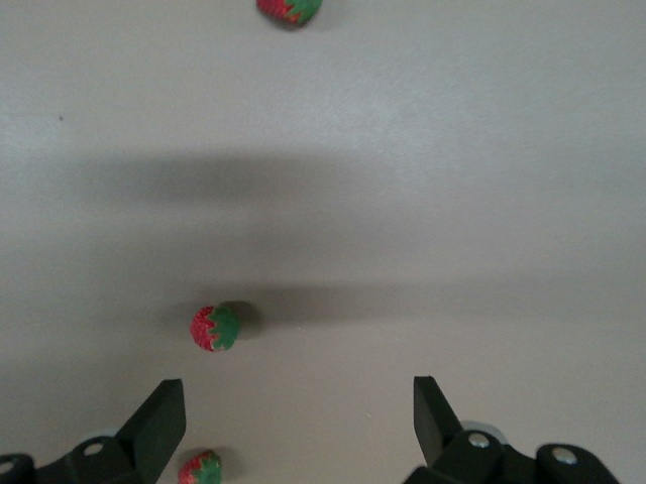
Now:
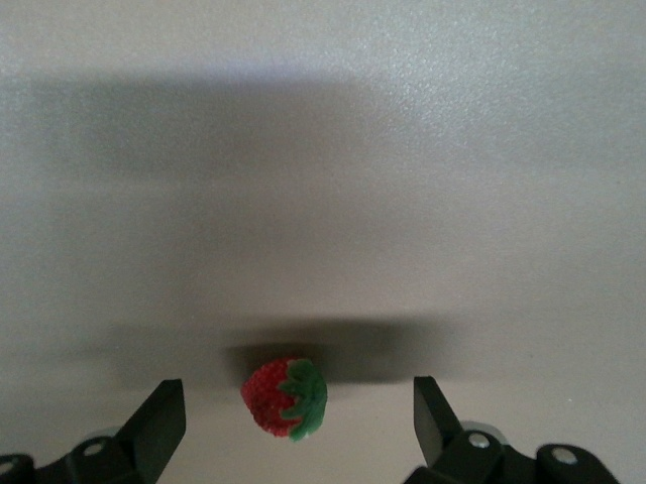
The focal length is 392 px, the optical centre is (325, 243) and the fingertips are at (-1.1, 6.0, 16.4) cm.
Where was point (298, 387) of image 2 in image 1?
[217, 317]
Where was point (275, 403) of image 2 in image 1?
[204, 328]
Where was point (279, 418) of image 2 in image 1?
[206, 337]
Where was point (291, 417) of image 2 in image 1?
[212, 334]
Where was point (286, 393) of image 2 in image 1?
[210, 320]
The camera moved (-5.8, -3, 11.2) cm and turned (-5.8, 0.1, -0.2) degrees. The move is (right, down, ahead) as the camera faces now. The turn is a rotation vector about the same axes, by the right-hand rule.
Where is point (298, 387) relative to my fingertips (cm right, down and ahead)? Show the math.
In image 1: (217, 317)
Lens distortion: small
Corrected for the turn = (217, 317) rotated by (5.8, -0.1, 0.2) degrees = (218, 276)
Shift in y = 276 - 387 = -111 px
Pixels from centre = 276 - 243 = 33 px
Depth = (focal length * move down - pixels from centre * move ahead) / shift = (392 * (-3) - 33 * 11.2) / (-111) = (-1176 - 369.6) / (-111) = -1545.6 / (-111) = 13.9 cm
Right of the camera = (x - centre x) * depth / focal length = (298 - 325) * 13.9 / 392 = -1.0 cm
Down from the camera = (y - centre y) * depth / focal length = (387 - 243) * 13.9 / 392 = 5.1 cm
From the fingertips = (right, down, depth) - fingertips = (-1.0, 5.1, 13.9) - (-1.1, 6.0, 16.4) = (0.1, -0.9, -2.5) cm
Between the fingers? maybe
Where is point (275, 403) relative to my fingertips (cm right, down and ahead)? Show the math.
In image 1: (204, 328)
Lens distortion: small
Corrected for the turn = (204, 328) rotated by (5.8, -0.1, 0.2) degrees = (205, 287)
Shift in y = 287 - 403 = -116 px
Pixels from centre = 287 - 243 = 44 px
Depth = (focal length * move down - pixels from centre * move ahead) / shift = (392 * (-3) - 44 * 11.2) / (-116) = (-1176 - 492.8) / (-116) = -1668.8 / (-116) = 14.4 cm
Right of the camera = (x - centre x) * depth / focal length = (275 - 325) * 14.4 / 392 = -1.8 cm
Down from the camera = (y - centre y) * depth / focal length = (403 - 243) * 14.4 / 392 = 5.9 cm
From the fingertips = (right, down, depth) - fingertips = (-1.8, 5.9, 14.4) - (-1.1, 6.0, 16.4) = (-0.7, -0.1, -2.0) cm
Between the fingers? yes
